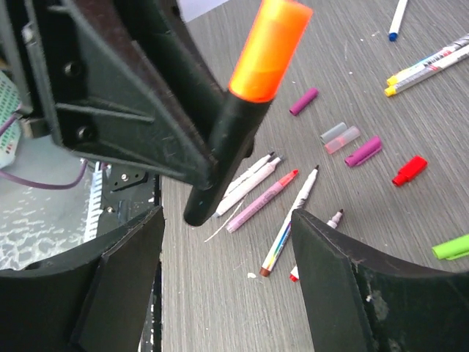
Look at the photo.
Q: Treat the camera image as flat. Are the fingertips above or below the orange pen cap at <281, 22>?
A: below
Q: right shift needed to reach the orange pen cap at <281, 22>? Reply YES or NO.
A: YES
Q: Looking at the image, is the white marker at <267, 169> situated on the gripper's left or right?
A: right
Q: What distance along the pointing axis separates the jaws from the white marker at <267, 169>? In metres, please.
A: 0.148 m
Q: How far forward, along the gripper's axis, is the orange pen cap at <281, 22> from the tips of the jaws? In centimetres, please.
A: 1.0 cm
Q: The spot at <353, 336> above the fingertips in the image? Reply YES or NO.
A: NO
